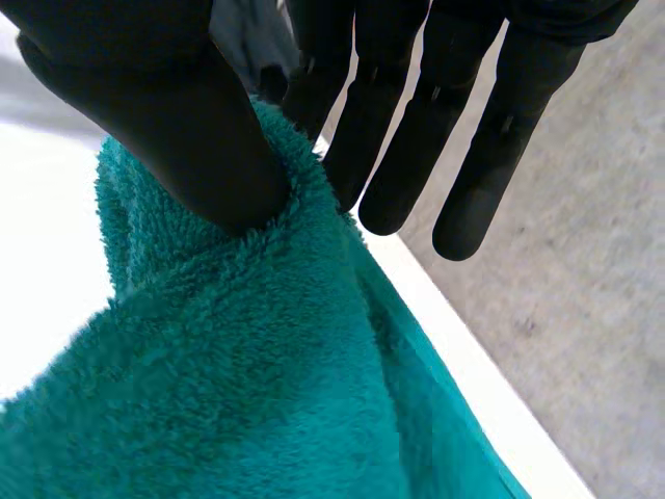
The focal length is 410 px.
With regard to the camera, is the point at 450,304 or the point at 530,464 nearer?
the point at 530,464

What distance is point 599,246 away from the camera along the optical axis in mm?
520

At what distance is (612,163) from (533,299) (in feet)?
0.659

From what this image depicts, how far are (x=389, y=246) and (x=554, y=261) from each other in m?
0.227

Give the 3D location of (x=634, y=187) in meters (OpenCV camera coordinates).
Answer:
(0.376, -0.072, 0.498)

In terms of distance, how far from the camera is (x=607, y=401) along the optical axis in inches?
20.20

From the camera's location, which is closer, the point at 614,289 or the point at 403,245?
the point at 614,289

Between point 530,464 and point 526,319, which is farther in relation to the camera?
point 526,319

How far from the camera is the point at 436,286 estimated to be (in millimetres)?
650

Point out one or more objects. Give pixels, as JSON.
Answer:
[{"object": "towel", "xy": [240, 386]}]

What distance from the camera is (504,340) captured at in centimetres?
58.9

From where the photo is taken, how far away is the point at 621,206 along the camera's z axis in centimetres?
50.6

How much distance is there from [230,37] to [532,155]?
0.442 m

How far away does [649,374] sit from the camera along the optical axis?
489 mm

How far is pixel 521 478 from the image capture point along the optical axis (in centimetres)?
43.5

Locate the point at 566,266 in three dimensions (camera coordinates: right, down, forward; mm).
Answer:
(317, 27, 542)

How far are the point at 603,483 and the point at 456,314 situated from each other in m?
0.273

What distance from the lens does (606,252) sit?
0.516m
